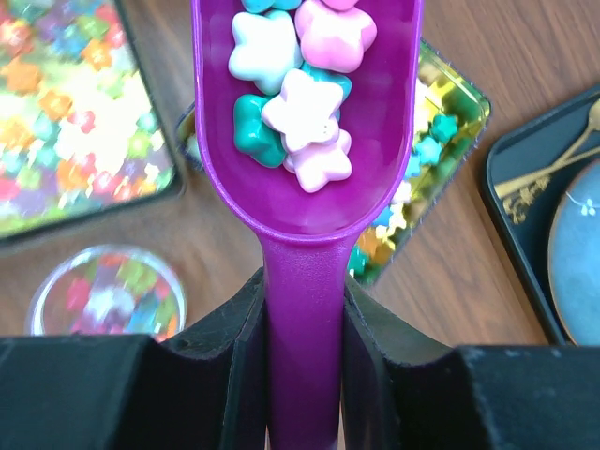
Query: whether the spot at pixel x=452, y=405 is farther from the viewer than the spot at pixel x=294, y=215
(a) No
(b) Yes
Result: a
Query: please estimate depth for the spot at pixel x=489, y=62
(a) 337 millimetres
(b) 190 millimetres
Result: a
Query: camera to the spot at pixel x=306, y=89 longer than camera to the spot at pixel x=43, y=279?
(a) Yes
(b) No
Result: b
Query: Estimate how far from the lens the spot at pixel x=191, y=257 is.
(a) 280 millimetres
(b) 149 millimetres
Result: a
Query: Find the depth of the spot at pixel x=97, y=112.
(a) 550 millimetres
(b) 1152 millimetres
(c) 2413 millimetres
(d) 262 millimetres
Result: d
